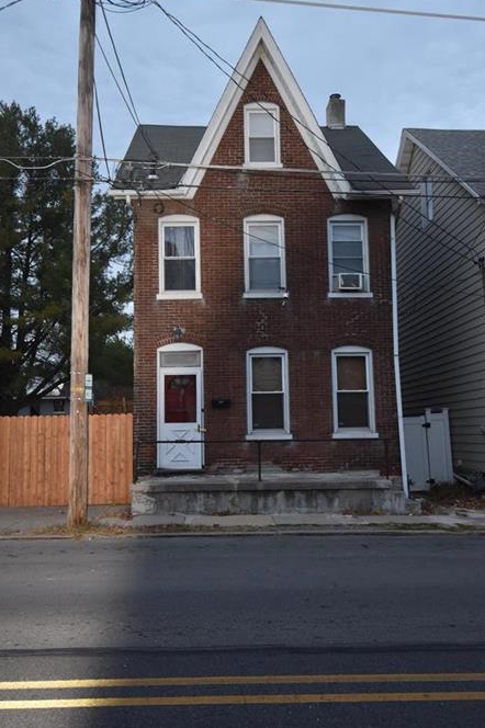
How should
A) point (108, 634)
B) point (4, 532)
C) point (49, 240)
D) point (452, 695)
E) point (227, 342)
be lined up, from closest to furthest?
point (452, 695), point (108, 634), point (4, 532), point (227, 342), point (49, 240)

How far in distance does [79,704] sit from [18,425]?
11.4 meters

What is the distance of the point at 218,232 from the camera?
15305mm

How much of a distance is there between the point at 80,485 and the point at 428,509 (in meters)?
7.12

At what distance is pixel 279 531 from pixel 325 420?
414 centimetres

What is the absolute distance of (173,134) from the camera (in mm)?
18039

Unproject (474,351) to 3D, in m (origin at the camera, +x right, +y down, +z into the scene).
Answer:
(5.58, -0.30, 16.02)

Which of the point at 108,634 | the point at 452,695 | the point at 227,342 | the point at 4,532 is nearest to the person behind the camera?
the point at 452,695

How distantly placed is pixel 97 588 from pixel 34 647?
2.01 m

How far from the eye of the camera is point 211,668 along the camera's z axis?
4.67 metres

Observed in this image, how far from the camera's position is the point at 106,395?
41.2 metres

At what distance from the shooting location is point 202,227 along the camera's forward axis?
15279mm

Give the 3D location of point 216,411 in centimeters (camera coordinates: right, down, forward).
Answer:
(-57, 106, 1480)

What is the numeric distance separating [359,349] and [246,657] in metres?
10.9

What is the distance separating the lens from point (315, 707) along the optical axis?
399 cm

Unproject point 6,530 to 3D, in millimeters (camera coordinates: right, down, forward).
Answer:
(-4080, 2869, 11497)

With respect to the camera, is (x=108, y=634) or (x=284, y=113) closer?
(x=108, y=634)

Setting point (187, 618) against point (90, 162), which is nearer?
point (187, 618)

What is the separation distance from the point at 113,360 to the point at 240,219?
12.9 m

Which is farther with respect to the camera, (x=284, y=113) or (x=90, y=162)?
(x=284, y=113)

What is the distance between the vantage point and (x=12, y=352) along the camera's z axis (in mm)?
23329

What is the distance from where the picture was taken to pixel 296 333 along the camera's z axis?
15084 mm

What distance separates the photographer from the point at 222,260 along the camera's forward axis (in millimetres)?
15248
